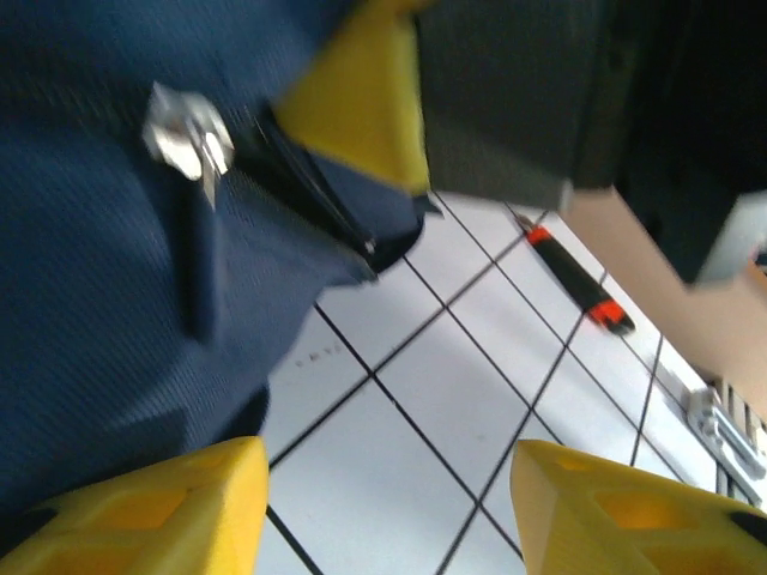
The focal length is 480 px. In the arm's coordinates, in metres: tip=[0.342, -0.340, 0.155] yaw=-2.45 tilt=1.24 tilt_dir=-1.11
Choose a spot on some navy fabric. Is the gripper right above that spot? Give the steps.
Navy fabric: at (110, 392)
Spot straight below the gripper: (188, 574)
Error right in the picture ≈ -0.051 m
Error up in the picture ≈ -0.001 m
Picture right, in the arm's axes = (cos(yaw), sin(yaw)) = (cos(-2.45), sin(-2.45)) = (-0.770, -0.638)
Picture up, in the arm's axes = (-sin(yaw), cos(yaw)) = (0.638, -0.770)
Move = error right × picture right + error up × picture up = -0.051 × (-0.770, -0.638) + (-0.001) × (0.638, -0.770) = (0.039, 0.033) m
Goal = tip + move = (0.342, -0.340) + (0.039, 0.033) = (0.381, -0.307) m
Length of the move = √(0.039² + 0.033²) = 0.051 m
Lined up (within 0.02 m)? 0.051 ≥ 0.02, so no
